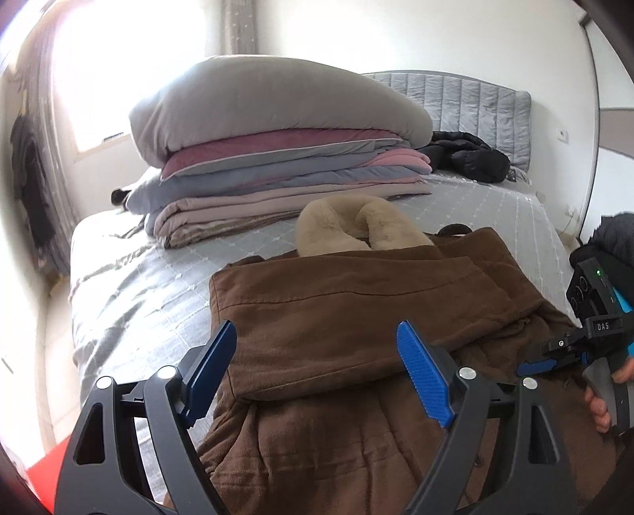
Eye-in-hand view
- At what distance from the camera does point (170,163) appear?
- Approx. 20.6 in.
- How far is it from point (111,331) over to point (170,163)?
- Approx. 17.4 in.
- Which is nearer to us in this shot, point (375,384) or point (380,119)?
- Point (375,384).
- If I drew a straight line from point (437,403) to point (380,119), how long would it be?
- Approx. 30.8 in.
- Point (115,349) — depth?
- Approx. 10.4 in.
- Do you think point (437,403) or point (338,460) is closer to the camera?
- Point (437,403).
